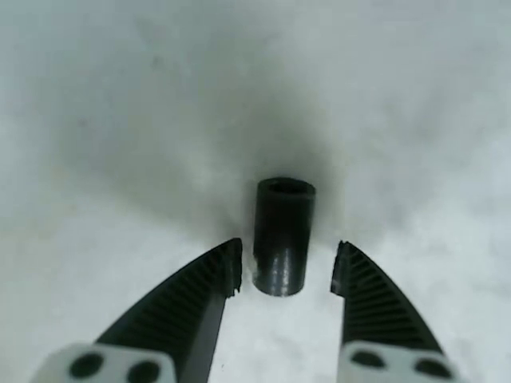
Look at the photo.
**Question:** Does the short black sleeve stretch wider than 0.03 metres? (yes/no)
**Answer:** no

